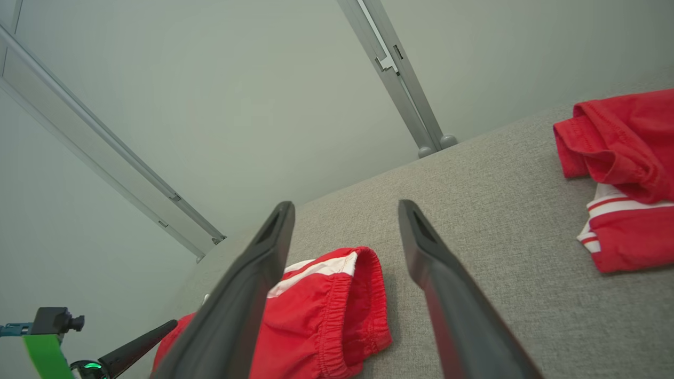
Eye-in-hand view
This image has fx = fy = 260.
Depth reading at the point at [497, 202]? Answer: 24.2 cm
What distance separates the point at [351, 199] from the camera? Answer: 41.5 cm
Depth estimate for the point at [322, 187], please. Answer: 81.6 cm
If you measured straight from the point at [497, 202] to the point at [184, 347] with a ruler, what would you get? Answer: 26.2 cm
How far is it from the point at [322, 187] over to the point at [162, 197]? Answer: 63.4 cm
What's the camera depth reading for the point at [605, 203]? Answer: 17.0 cm
